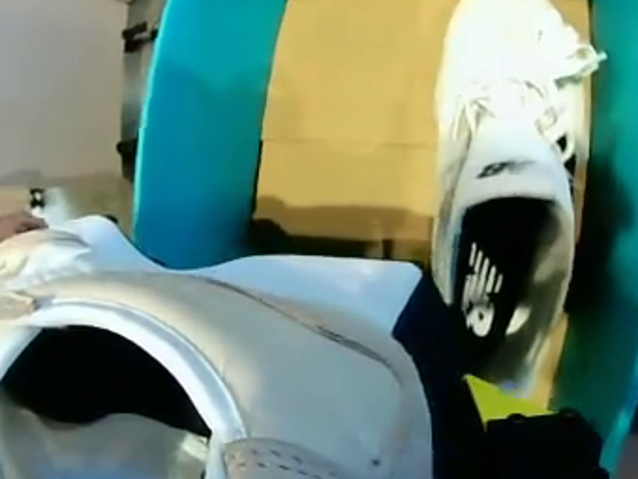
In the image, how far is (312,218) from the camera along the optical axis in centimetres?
33.8

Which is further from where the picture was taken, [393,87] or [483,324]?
[393,87]

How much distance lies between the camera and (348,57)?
12.37 inches

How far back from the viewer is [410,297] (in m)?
0.113

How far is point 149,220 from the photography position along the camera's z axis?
25.2cm

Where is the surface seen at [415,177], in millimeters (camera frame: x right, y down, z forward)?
(75, -49, 301)

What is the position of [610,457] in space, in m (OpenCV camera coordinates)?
(0.141, 0.116, 0.139)

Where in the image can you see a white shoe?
(212, 416)

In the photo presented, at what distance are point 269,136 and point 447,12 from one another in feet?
0.619

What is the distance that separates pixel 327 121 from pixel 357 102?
0.030m

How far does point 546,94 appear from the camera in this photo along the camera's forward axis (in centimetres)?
17.7

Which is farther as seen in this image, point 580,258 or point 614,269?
point 580,258

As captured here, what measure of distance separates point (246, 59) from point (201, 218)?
5.39 inches

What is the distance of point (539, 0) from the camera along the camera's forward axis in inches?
7.74

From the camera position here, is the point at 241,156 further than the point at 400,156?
Yes

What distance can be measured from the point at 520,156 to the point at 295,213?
0.738 feet

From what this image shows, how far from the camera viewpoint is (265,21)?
316mm

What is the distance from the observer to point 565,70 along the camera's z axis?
0.582ft
